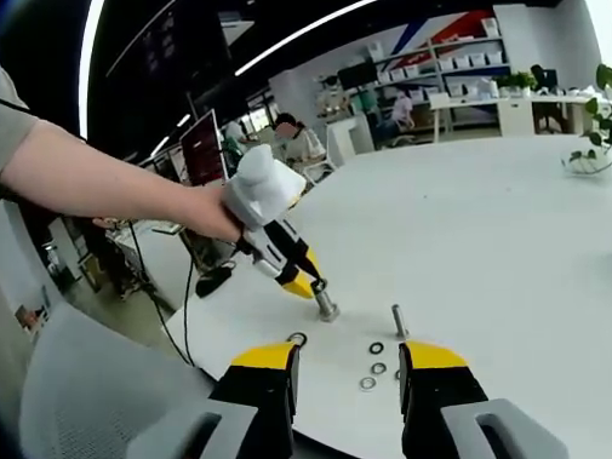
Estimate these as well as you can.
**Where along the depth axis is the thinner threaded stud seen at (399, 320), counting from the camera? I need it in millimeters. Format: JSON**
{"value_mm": 279}

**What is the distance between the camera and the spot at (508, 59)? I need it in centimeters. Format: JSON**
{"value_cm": 304.4}

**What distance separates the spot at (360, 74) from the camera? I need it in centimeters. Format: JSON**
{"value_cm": 368.6}

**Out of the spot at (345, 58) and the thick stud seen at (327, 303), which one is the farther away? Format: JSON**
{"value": "spot at (345, 58)"}

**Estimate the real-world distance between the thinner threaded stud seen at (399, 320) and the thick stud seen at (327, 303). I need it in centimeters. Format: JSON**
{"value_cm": 11.9}

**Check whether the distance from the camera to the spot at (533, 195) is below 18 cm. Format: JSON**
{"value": false}

